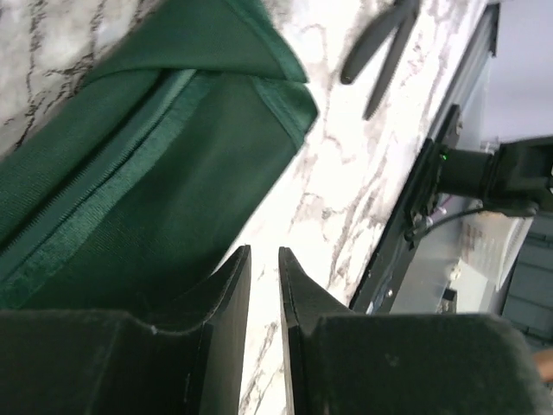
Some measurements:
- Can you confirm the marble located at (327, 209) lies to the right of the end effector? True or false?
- True
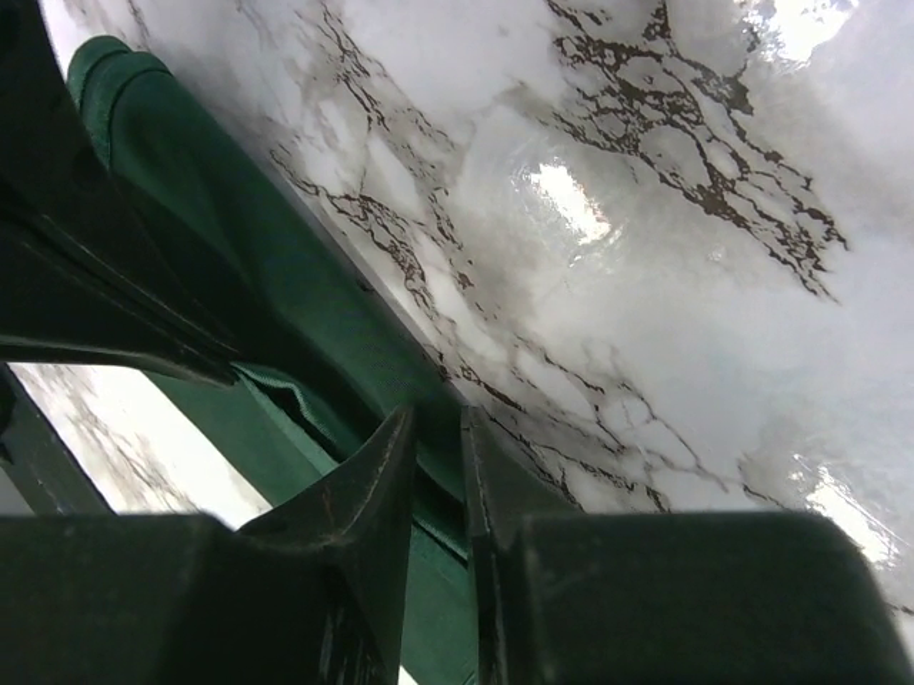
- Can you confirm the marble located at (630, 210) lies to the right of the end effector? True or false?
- True
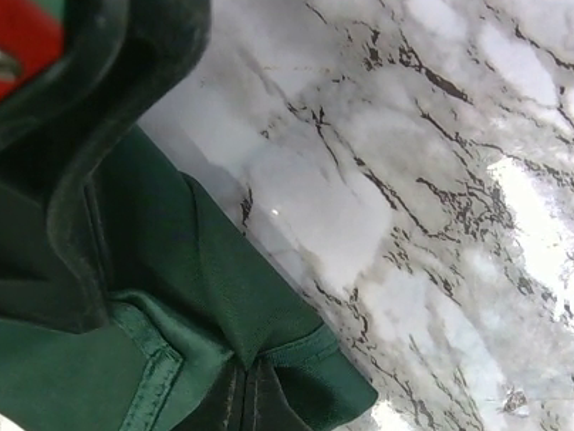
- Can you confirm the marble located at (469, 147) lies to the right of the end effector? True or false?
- True
